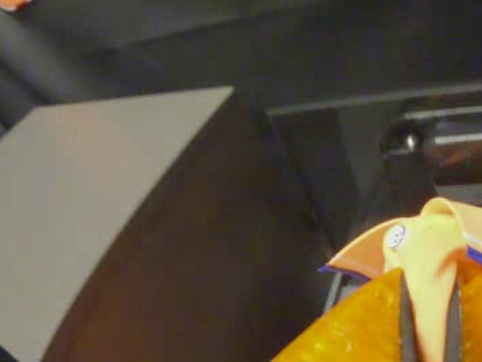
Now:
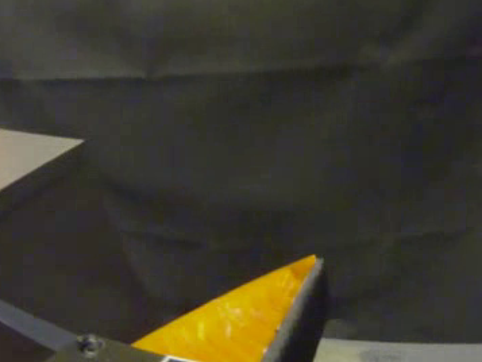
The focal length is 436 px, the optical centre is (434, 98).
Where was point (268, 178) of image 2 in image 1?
[367, 84]
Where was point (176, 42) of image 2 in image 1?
out of view
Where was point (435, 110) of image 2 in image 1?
out of view
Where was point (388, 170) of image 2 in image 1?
[470, 63]
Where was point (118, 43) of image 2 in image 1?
out of view
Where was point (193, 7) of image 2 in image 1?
out of view
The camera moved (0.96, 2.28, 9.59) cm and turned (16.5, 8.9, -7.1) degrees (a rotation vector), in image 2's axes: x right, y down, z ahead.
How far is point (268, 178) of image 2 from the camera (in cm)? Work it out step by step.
In image 1: (367, 84)
Lens distortion: too large to triangulate
Estimated depth ≈ 61.2 cm
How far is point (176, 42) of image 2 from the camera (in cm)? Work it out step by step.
In image 1: out of view, so can't triangulate
Estimated depth ≈ 51.0 cm
